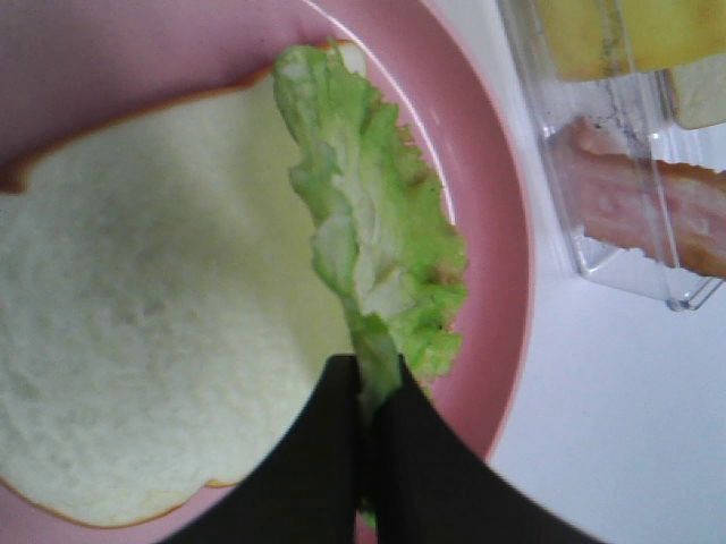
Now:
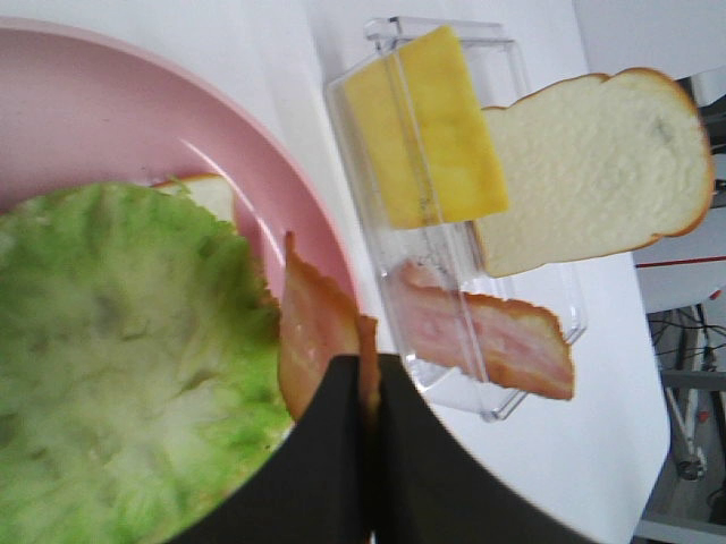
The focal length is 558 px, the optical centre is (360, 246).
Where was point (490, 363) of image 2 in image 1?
[687, 247]
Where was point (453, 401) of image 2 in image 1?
[629, 285]
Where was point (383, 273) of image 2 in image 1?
[546, 135]
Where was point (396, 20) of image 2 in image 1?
out of view
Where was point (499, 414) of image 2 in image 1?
[690, 302]
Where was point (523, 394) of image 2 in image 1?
[719, 282]
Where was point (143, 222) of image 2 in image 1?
[266, 113]
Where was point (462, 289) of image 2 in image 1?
[654, 156]
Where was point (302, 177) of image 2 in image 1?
[449, 31]
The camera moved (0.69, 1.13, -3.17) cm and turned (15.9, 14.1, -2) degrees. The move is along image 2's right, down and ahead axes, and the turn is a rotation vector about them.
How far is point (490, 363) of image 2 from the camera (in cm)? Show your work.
In image 1: (687, 247)
Lens distortion: small
Without the rotation = (687, 247) rotated by (-15.9, -14.1, 2) degrees = (528, 407)
Shift in y = 407 − 363 = 44 px
Pixels from centre = 407 − 246 = 161 px
Depth = (focal length × move down − pixels from centre × move ahead) ÷ shift = (558 × 1.13 − 161 × (-3.17)) ÷ 44 = (630.54 − (-510.37)) ÷ 44 = 1140.91 ÷ 44 = 25.9 cm
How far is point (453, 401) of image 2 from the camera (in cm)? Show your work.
In image 1: (629, 285)
Lens distortion: small
Without the rotation = (629, 285) rotated by (-15.9, -14.1, 2) degrees = (481, 445)
Shift in y = 445 − 401 = 44 px
Pixels from centre = 445 − 246 = 199 px
Depth = (focal length × move down − pixels from centre × move ahead) ÷ shift = (558 × 1.13 − 199 × (-3.17)) ÷ 44 = (630.54 − (-630.83)) ÷ 44 = 1261.37 ÷ 44 = 28.7 cm
